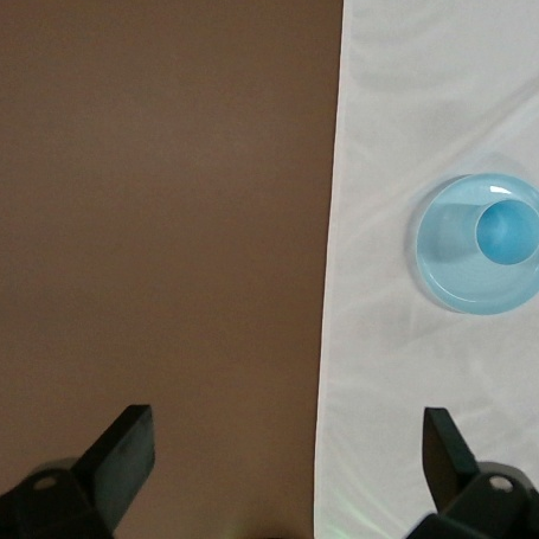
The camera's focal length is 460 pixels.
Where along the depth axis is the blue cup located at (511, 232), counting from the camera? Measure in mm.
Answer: The blue cup located at (511, 232) is at a depth of 589 millimetres.
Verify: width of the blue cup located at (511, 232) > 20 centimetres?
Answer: Nope
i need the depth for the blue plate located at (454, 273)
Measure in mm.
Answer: The camera sees the blue plate located at (454, 273) at a depth of 606 millimetres.
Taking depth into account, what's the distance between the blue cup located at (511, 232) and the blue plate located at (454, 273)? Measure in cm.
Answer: The distance of the blue cup located at (511, 232) from the blue plate located at (454, 273) is about 8.8 centimetres.
